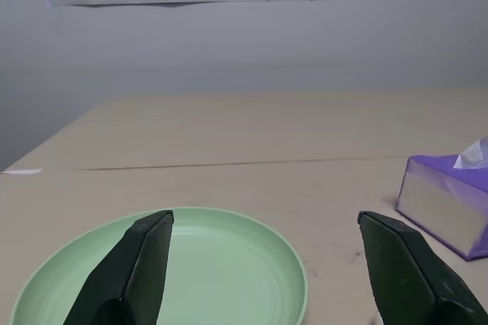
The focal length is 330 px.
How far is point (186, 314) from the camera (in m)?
0.22
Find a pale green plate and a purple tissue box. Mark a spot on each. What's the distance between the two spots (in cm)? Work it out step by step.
Pale green plate: at (236, 277), depth ≈ 25.0 cm
Purple tissue box: at (462, 206), depth ≈ 27.4 cm
Gap in the image plane ≈ 19.6 cm
Depth gap = 27.4 − 25.0 = 2.4 cm
Total distance = √(gap in the image plane² + depth gap²) = √(19.6² + 2.4²) = 19.7 cm
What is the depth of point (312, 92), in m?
0.98
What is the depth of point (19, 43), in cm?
118.9
